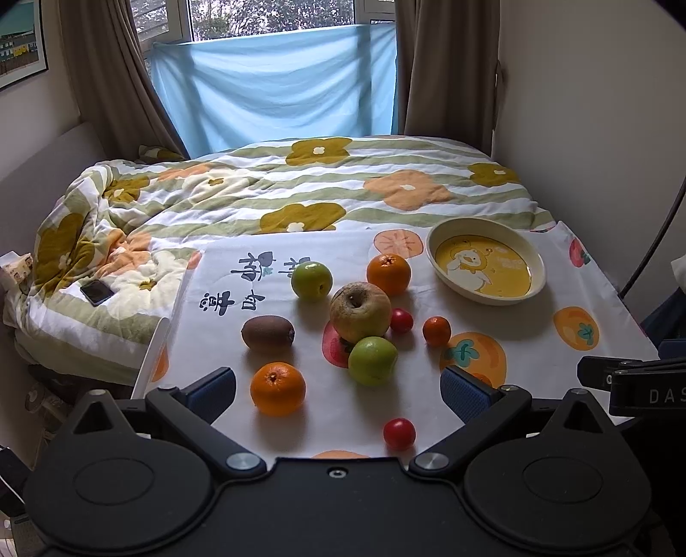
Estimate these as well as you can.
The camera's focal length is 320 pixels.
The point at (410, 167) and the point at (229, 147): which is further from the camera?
point at (229, 147)

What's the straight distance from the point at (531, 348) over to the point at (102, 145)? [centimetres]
201.3

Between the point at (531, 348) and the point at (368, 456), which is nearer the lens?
point at (368, 456)

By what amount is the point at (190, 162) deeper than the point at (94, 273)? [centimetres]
49.3

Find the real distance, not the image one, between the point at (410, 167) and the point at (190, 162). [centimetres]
100.5

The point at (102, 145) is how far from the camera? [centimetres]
125.8

